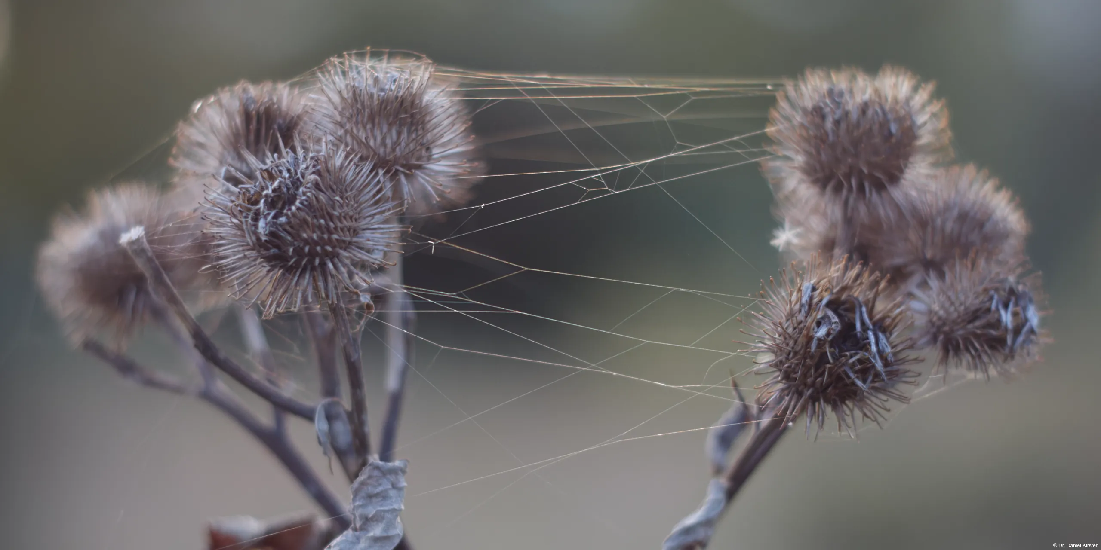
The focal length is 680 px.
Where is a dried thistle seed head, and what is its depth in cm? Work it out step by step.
Pixel: (301, 228)
Opposite edges: (215, 250), (398, 203)
Apparent span = √((398 − 215)² + (250 − 203)²) = 189 px
Real span ≈ 2.5 cm
Depth = focal length × real span / apparent span = 680 × 2.5 / 189 = 9.0 cm
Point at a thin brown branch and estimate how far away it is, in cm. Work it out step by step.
Pixel: (240, 417)
Opposite edges: (86, 340), (350, 523)
Apparent span = √((350 − 86)² + (523 − 340)²) = 321 px
Real span ≈ 5.0 cm
Depth = focal length × real span / apparent span = 680 × 5.0 / 321 = 10.6 cm
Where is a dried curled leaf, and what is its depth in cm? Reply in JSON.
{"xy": [333, 431], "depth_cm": 9.4}
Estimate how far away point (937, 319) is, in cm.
11.6
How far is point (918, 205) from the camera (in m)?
0.123
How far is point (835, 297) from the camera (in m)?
0.096
